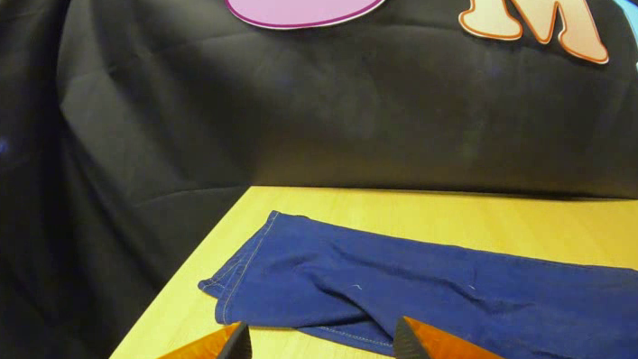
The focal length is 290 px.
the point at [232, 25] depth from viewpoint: 384 mm.
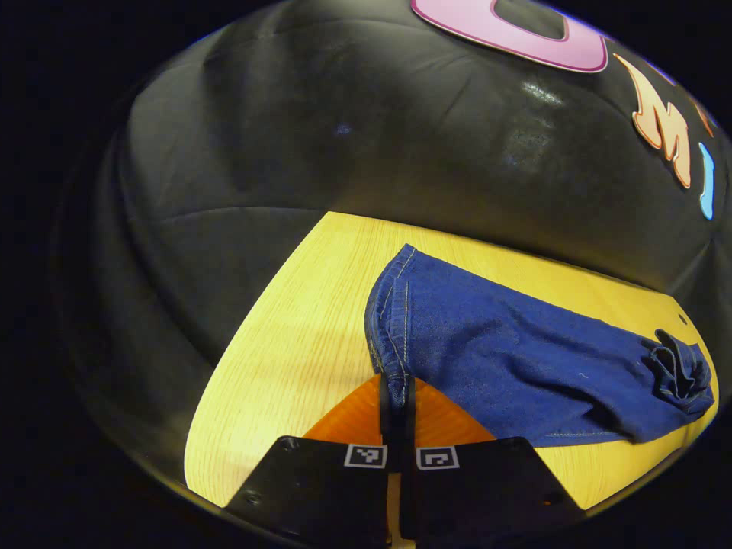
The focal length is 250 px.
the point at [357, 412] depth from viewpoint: 92 mm.
